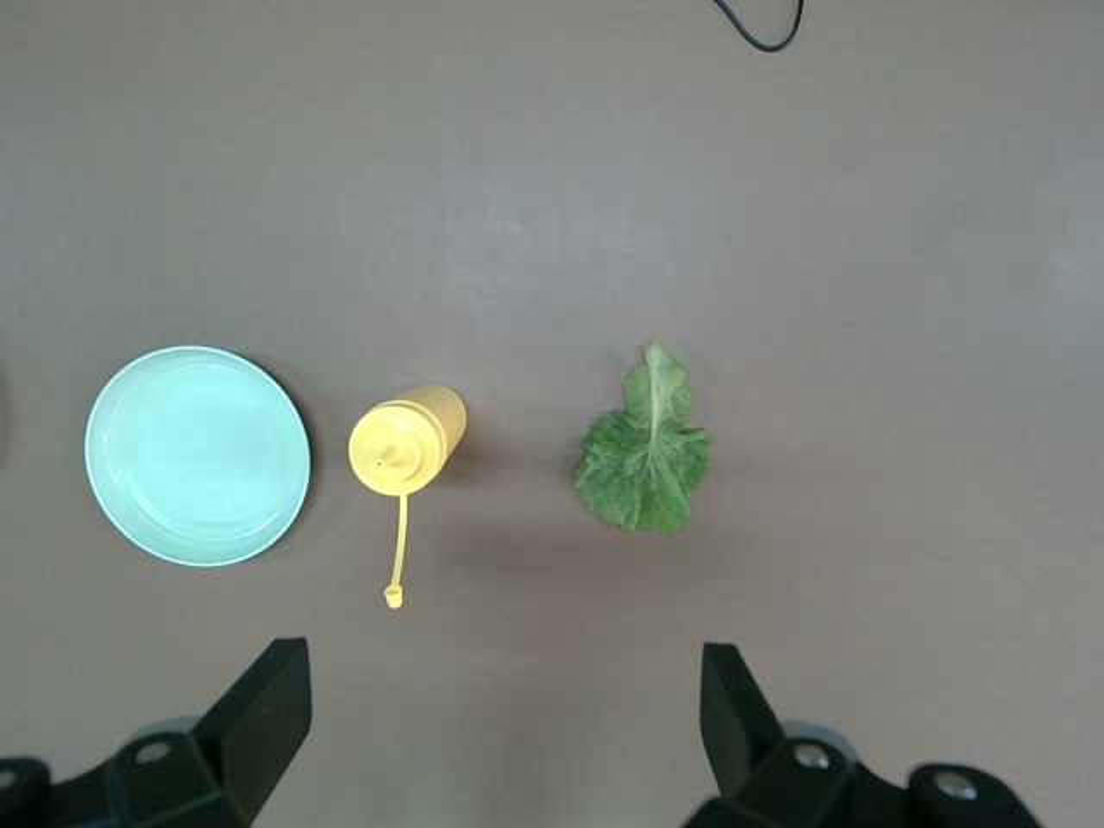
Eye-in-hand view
Please compare the mint-green plate and the yellow squeeze bottle and say which is nearer to the camera.
[A] the yellow squeeze bottle
[B] the mint-green plate
Answer: A
Say how far the mint-green plate at (x=197, y=452) is from the lettuce leaf at (x=639, y=473).
[A] 39.9 cm
[B] 59.2 cm
Answer: A
Let's figure out how wide the lettuce leaf is.
[A] 10.6 cm
[B] 14.9 cm
Answer: A
How wide is the mint-green plate, so I know how far to open the claw?
[A] 19.8 cm
[B] 32.6 cm
Answer: A
